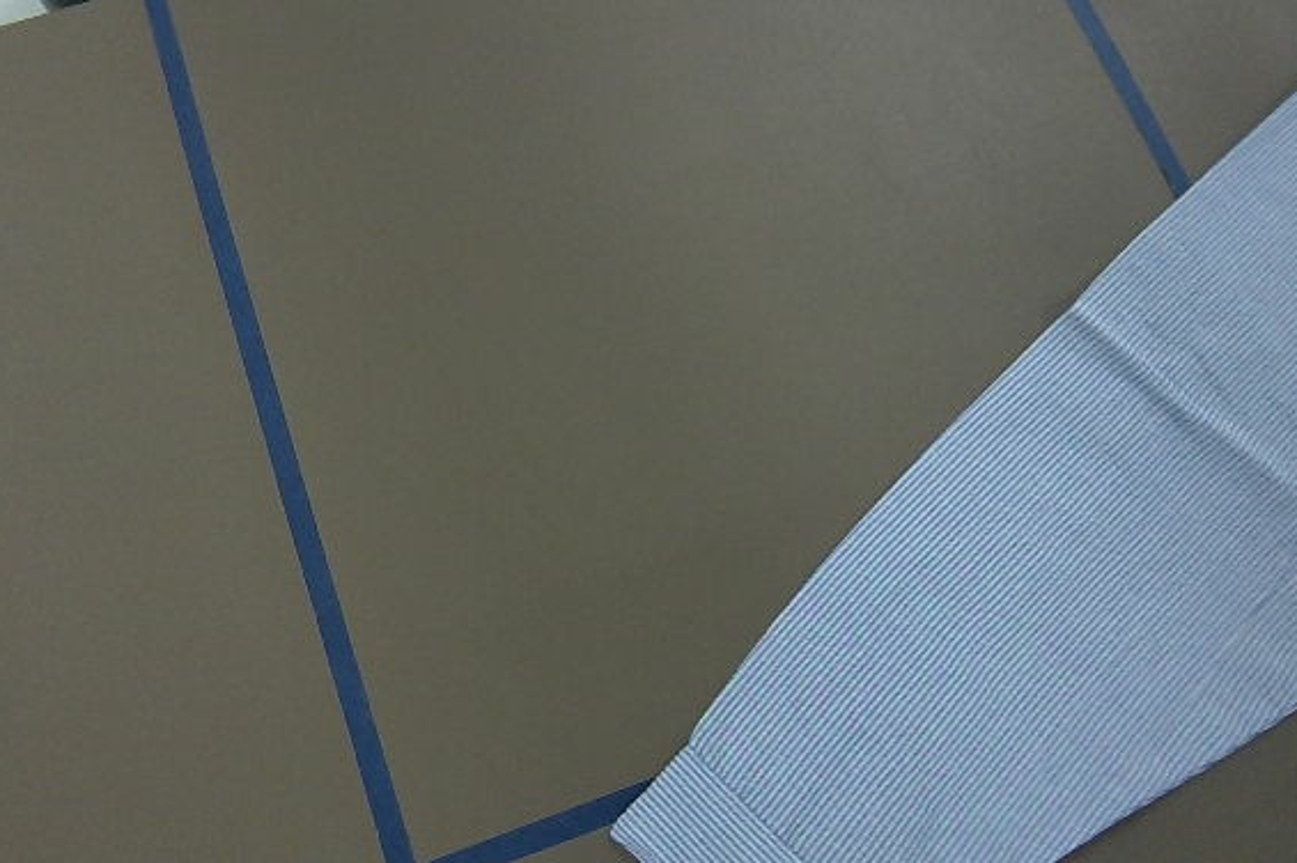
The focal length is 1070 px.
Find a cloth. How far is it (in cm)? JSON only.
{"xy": [1066, 616], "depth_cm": 41.5}
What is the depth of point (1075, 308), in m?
0.448
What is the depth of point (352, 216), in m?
0.452
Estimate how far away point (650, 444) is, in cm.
42.9
